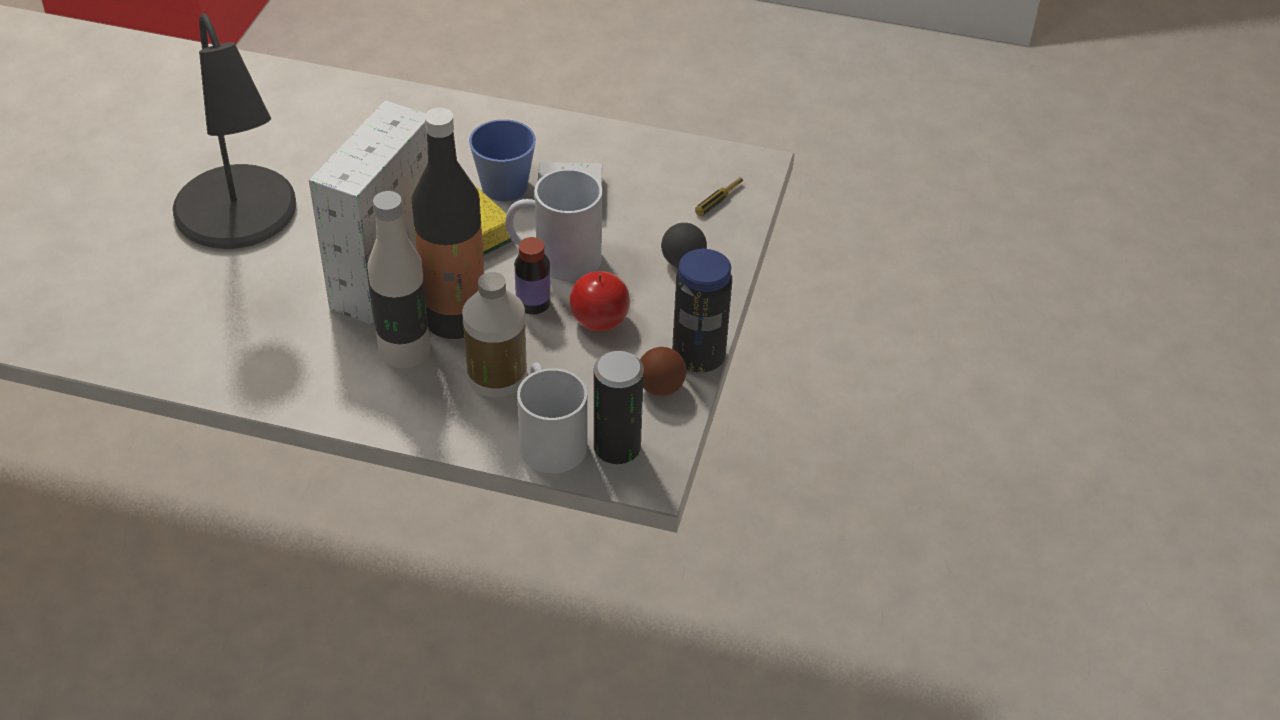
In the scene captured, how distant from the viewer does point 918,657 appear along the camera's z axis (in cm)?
253.3

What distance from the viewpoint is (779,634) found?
255.6 centimetres

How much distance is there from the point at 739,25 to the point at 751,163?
62.89 inches

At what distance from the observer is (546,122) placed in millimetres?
2217

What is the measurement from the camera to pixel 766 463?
2796 millimetres

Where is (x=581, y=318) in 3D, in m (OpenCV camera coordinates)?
(-0.069, -0.049, 1.913)

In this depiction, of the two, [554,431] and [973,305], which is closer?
[554,431]

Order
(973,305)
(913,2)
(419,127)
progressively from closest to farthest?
(419,127) → (973,305) → (913,2)

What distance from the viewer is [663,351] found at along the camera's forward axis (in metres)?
1.846

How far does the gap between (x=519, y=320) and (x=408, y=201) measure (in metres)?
0.229

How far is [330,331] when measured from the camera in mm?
1934

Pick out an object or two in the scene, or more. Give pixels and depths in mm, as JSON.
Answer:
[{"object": "jar", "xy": [702, 309], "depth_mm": 1820}, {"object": "bottle", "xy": [532, 276], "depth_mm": 1916}]

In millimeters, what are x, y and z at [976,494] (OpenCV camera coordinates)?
(569, 228, 2760)

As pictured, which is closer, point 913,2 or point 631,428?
point 631,428

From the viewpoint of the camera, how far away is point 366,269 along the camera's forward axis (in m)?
1.876

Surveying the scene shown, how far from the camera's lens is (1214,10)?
148.45 inches

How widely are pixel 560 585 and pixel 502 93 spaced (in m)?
1.292

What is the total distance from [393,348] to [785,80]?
6.149 feet
